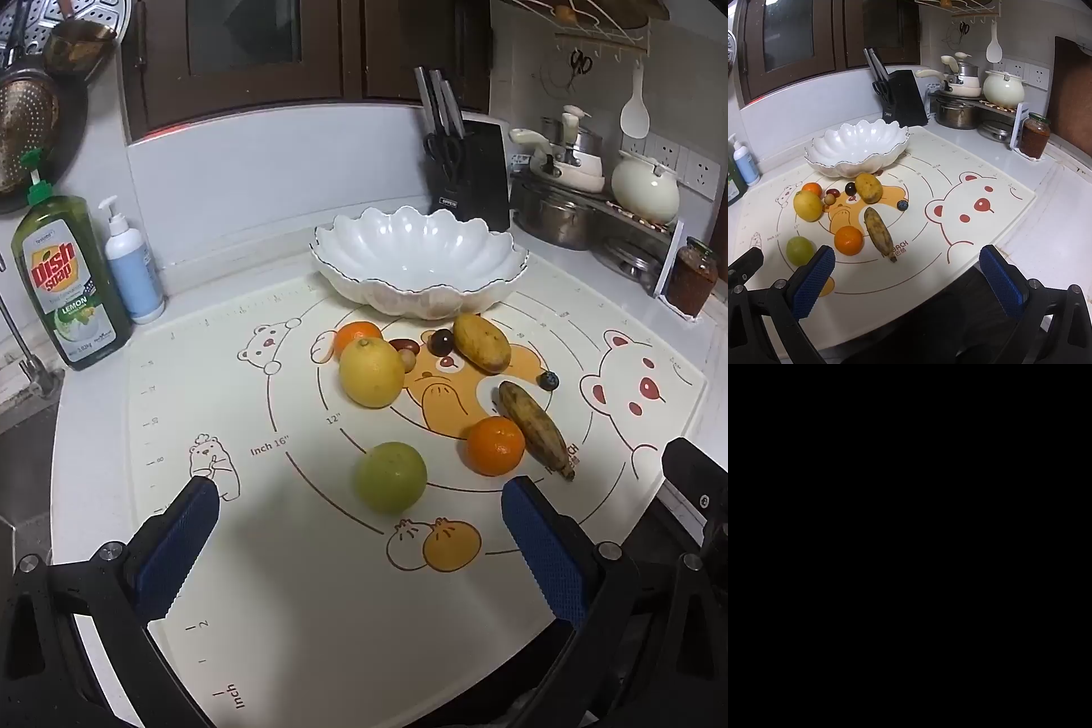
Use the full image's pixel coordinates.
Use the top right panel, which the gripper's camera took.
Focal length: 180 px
Q1. camera to the white scalloped bowl at (858, 147) distance pls
A1. 0.515 m.

Q2. Need depth of the lemon at (807, 206) from the camera.
A2. 0.273 m.

Q3. Check whether the width of the browned banana at (879, 234) is under 0.01 m. (yes/no)
A3. No.

Q4. Please compute the straight-line distance between the printed mat at (975, 226) and the white scalloped bowl at (858, 147).
A4. 0.406 m.

Q5. Find the depth of the yellow-brown fruit at (868, 188).
A5. 0.326 m.

